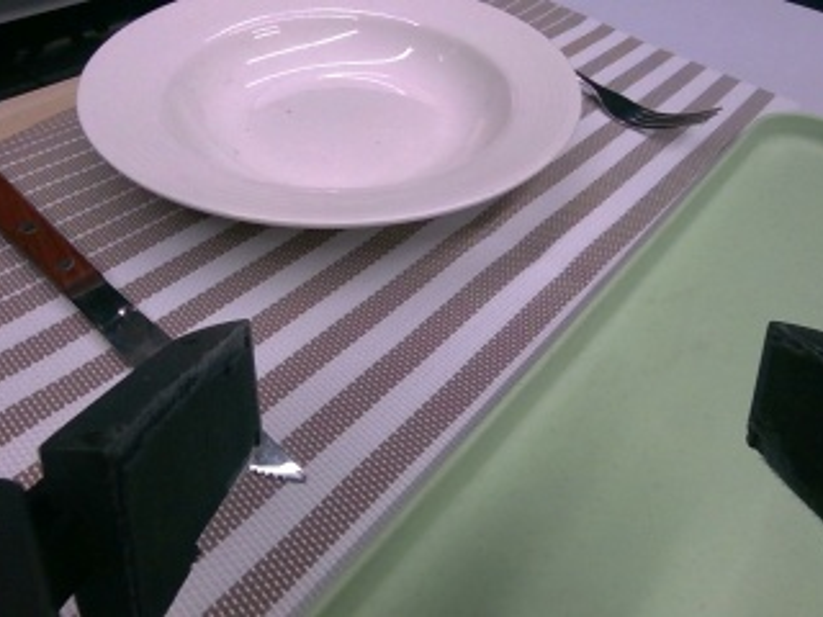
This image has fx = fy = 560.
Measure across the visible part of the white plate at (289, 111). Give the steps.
Physical size: about 19.3 cm
Edge pixels: (81, 114), (577, 114)
Apparent size = 577 - 81 = 496 px
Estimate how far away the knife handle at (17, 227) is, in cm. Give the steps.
Physical size: about 1.5 cm
Edge pixels: (7, 238), (35, 209)
Apparent size = sqrt((35 - 7)^2 + (238 - 209)^2) = 40 px
Distance from the camera = focal length * physical size / apparent size = 560 * 1.5 / 40 = 21.0 cm
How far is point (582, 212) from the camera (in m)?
0.249
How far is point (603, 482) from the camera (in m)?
0.165
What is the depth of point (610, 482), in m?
0.165
